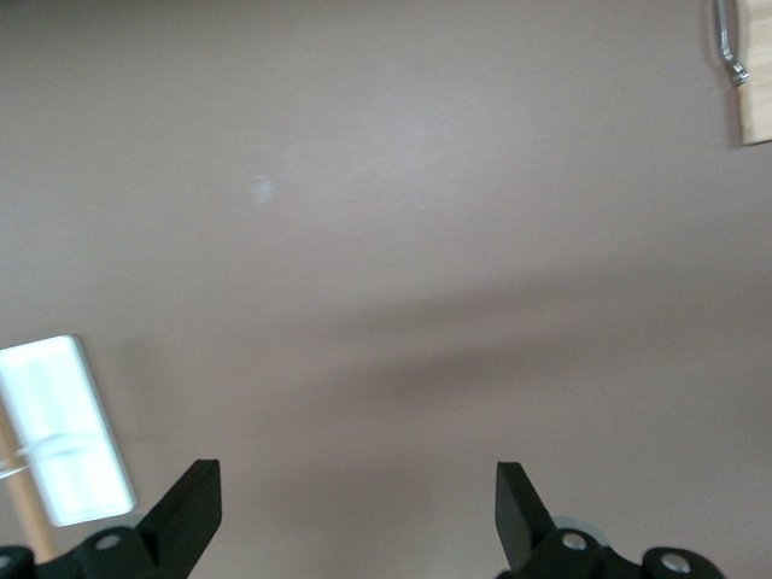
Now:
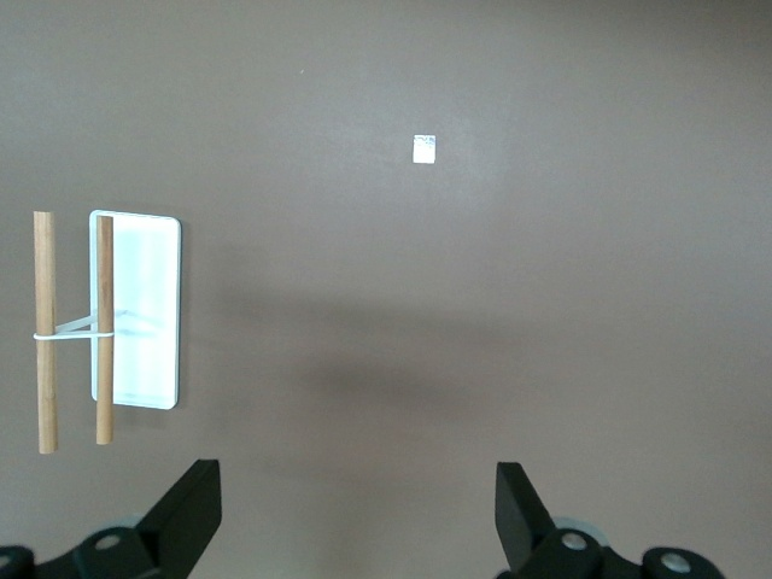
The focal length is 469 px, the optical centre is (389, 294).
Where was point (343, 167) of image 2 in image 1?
[195, 233]
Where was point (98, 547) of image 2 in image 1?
on the gripper
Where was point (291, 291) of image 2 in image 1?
[194, 366]
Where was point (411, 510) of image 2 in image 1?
[391, 541]
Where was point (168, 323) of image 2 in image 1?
[97, 433]
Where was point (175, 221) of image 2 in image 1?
[65, 337]
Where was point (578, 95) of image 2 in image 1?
[389, 78]
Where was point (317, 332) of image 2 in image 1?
[233, 396]
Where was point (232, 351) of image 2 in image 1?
[164, 440]
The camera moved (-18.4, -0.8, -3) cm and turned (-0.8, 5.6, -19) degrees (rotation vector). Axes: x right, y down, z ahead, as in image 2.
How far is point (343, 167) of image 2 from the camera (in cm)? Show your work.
In image 1: (195, 233)
Lens distortion: small
With the camera's turn undone = (195, 233) rotated by (0.8, -5.6, 19) degrees = (173, 153)
Parallax in x = 173 − 343 = -170 px
Pixels from centre = 173 − 389 = -216 px
Depth = (focal length × move right − pixels from centre × move ahead) ÷ parallax = (469 × (-18.4) − (-216) × (-3)) ÷ (-170) = (-8629.6 − 648) ÷ (-170) = -9277.6 ÷ (-170) = 54.6 cm
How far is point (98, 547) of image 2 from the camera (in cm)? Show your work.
In image 1: it moves with the camera, so can't triangulate
Estimated depth ≈ 10.1 cm
